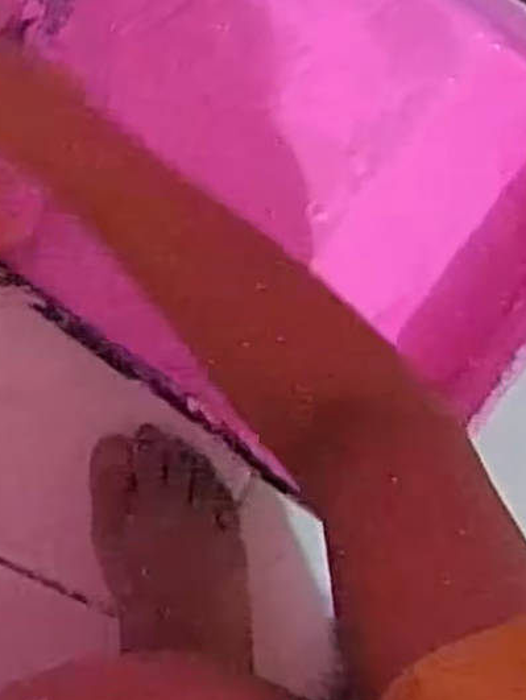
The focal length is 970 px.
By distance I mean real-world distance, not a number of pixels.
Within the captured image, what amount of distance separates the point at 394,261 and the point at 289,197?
7.0 centimetres

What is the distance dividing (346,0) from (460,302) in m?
0.174

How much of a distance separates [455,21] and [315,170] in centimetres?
10.9

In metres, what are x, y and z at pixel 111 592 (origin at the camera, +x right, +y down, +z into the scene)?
(-0.087, 0.138, 0.571)

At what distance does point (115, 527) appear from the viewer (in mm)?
569

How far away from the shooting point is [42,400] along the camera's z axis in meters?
0.574

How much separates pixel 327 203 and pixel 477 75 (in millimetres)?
106

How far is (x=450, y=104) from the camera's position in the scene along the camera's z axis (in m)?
0.527

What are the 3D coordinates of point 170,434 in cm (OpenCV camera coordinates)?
(-5.2, 4.7, 55.5)

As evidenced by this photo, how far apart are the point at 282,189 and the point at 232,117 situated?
49mm

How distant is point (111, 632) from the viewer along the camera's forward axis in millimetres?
570

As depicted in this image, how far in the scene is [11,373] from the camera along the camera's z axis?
0.575m

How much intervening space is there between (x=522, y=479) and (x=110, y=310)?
0.437 metres

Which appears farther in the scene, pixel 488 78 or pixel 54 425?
pixel 54 425

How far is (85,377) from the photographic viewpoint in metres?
0.568

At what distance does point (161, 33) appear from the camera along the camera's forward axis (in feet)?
1.712

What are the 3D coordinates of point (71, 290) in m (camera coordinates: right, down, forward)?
(-0.101, -0.032, 0.511)

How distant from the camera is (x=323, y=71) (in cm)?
51.9

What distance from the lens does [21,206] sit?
49.5 cm
